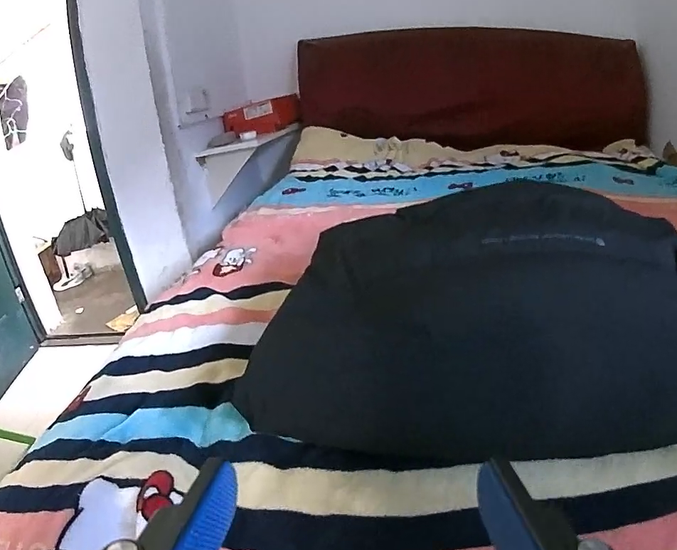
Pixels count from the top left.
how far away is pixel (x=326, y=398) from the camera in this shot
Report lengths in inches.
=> Its depth is about 11.7 inches.
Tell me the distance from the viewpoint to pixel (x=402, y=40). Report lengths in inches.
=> Close to 61.5 inches.
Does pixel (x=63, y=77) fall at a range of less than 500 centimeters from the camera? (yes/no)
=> Yes
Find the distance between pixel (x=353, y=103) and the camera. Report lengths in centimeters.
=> It's 166.3 centimeters away.
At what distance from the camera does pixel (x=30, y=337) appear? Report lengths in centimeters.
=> Pixel (x=30, y=337) sits about 166.6 centimeters away.
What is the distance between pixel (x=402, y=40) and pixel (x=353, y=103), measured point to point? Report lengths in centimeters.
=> I get 33.2 centimeters.
